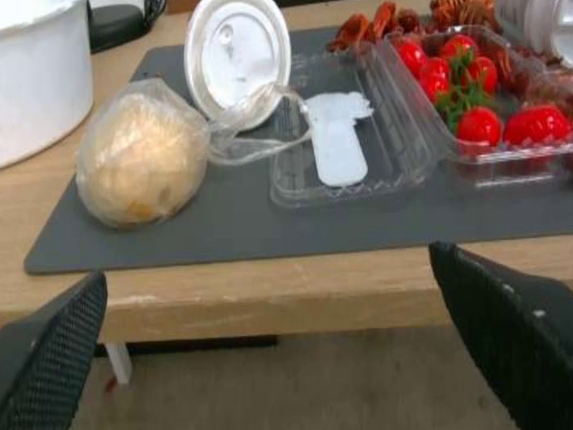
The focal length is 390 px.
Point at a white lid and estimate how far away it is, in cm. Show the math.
Location: (237, 40)
Edge pixels: (184, 68), (283, 20)
Size in pixels = √((283 − 184)² + (68 − 20)²) = 110 px
Real size ≈ 8.7 cm
Depth = focal length × real size / size in pixels = 390 × 8.7 / 110 = 30.8 cm
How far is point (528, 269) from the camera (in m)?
0.198
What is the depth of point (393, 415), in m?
0.970
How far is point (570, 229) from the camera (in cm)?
21.5
